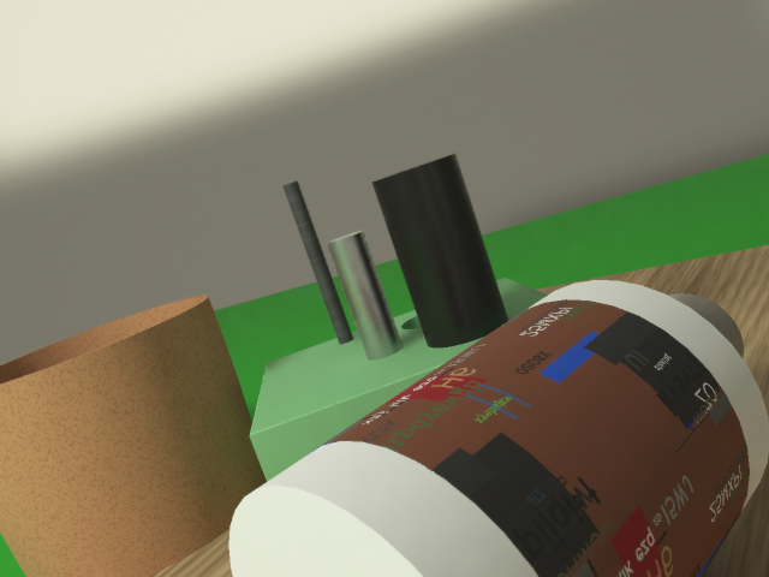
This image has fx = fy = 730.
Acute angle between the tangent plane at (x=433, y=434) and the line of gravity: 71 deg
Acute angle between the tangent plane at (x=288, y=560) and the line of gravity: 0 deg
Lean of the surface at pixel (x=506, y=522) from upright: 41 deg
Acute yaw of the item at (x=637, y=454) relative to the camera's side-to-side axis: 45 deg
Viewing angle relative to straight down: 81 deg
